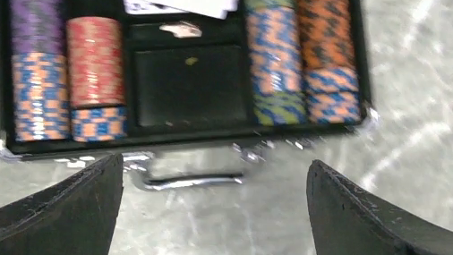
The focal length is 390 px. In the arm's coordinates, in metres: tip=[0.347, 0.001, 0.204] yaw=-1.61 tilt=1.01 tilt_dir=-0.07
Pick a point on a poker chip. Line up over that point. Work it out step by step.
Poker chip: pixel (95, 54)
Spot straight below the gripper: (212, 165)
Gap right in the picture: about -0.091 m
Gap up in the picture: about 0.083 m
Picture right, in the arm's axes = (cos(yaw), sin(yaw)) = (cos(-1.61), sin(-1.61)) = (-0.039, -0.999)
Picture up, in the arm's axes = (-sin(yaw), cos(yaw)) = (0.999, -0.039)
Move = gap right * picture right + gap up * picture up = -0.091 * (-0.039, -0.999) + 0.083 * (0.999, -0.039) = (0.086, 0.088) m
Goal = tip + move = (0.347, 0.001) + (0.086, 0.088) = (0.433, 0.089) m
Distance to move = sqrt(0.086^2 + 0.088^2) = 0.123 m
Lined up already (within 0.02 m)? 0.123 >= 0.02, so no
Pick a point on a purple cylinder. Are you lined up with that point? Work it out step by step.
Purple cylinder: pixel (37, 22)
Spot straight below the gripper: (212, 165)
Gap right in the picture: about -0.136 m
Gap up in the picture: about 0.107 m
Picture right, in the arm's axes = (cos(yaw), sin(yaw)) = (cos(-1.61), sin(-1.61)) = (-0.039, -0.999)
Picture up, in the arm's axes = (-sin(yaw), cos(yaw)) = (0.999, -0.039)
Move = gap right * picture right + gap up * picture up = -0.136 * (-0.039, -0.999) + 0.107 * (0.999, -0.039) = (0.112, 0.132) m
Goal = tip + move = (0.347, 0.001) + (0.112, 0.132) = (0.459, 0.133) m
Distance to move = sqrt(0.112^2 + 0.132^2) = 0.173 m
Lined up (within 0.02 m)? 0.173 >= 0.02, so no
